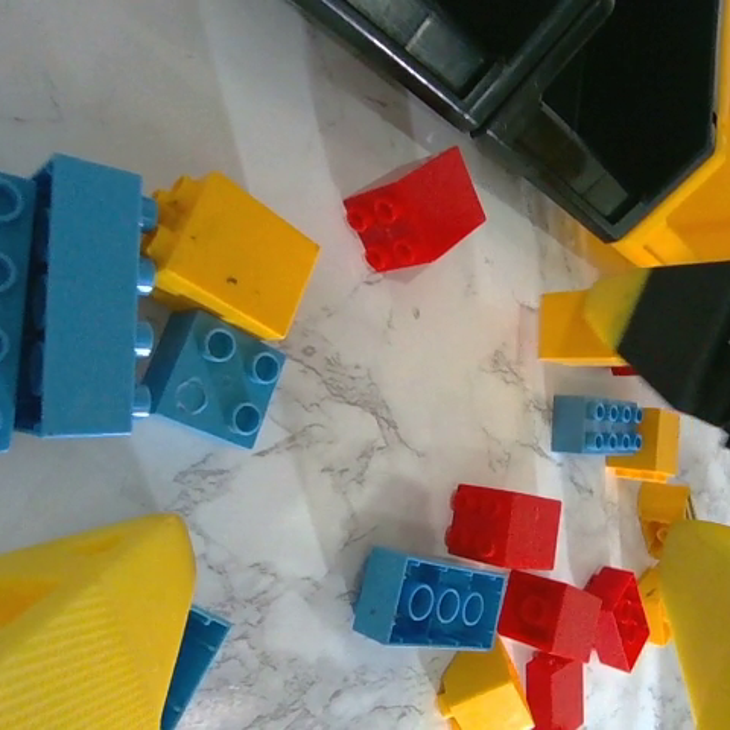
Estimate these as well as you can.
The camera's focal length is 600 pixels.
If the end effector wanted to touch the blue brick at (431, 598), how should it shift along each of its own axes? 0.001 metres right / 0.116 metres down / 0.084 metres forward.
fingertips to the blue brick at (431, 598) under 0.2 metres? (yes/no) Yes.
